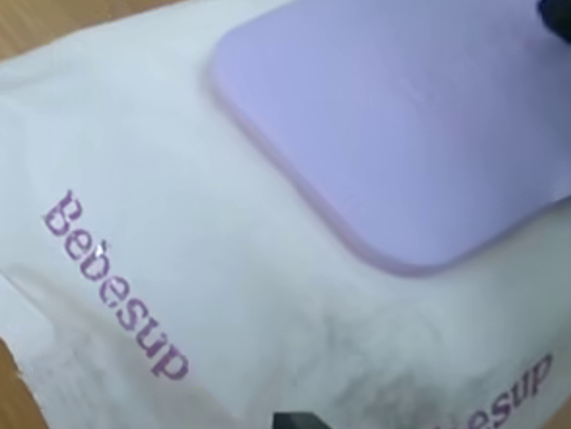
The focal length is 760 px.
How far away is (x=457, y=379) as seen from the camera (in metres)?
0.154

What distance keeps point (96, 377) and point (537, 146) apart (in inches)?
4.27

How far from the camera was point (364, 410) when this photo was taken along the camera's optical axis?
0.148 metres

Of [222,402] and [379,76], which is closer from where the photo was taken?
[222,402]

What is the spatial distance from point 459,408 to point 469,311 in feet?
0.065

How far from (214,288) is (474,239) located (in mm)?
55

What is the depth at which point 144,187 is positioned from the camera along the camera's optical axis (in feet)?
0.493

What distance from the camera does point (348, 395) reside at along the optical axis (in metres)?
0.146

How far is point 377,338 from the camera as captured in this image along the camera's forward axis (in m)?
0.149

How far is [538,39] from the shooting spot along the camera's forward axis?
19.2cm

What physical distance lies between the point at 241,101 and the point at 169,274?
0.131 feet

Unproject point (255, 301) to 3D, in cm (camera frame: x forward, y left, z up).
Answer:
(14.5, 0.6, -1.7)

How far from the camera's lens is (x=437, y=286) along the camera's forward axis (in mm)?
158

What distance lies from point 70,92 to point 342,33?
6.2 cm

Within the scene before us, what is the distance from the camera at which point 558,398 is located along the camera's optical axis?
0.184 m

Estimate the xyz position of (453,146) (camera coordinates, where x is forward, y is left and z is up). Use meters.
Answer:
(0.169, -0.035, 0.014)

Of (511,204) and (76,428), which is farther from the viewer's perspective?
(511,204)

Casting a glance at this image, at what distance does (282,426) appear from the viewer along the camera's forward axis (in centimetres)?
11.2

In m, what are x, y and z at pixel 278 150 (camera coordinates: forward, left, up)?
(0.156, 0.002, 0.013)

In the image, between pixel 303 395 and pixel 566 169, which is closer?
pixel 303 395
